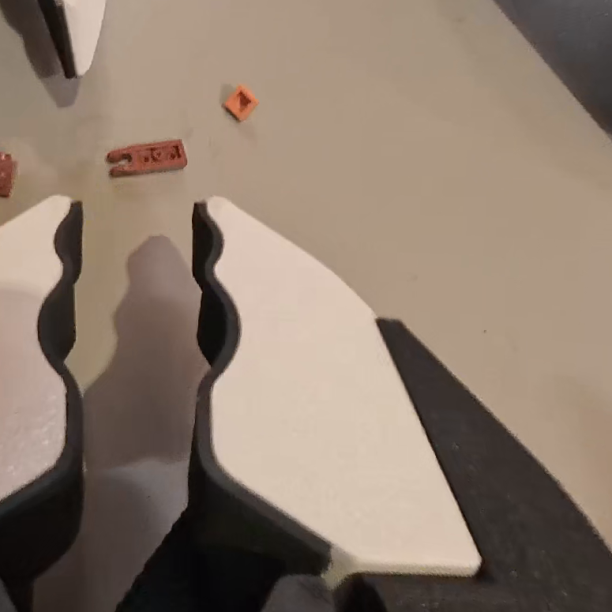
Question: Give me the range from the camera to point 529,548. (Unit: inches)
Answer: 3.0

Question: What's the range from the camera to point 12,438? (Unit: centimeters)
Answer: 7.0

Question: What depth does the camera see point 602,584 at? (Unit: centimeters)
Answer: 7.5

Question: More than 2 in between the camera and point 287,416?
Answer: yes

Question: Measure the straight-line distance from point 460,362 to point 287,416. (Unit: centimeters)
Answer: 12.2

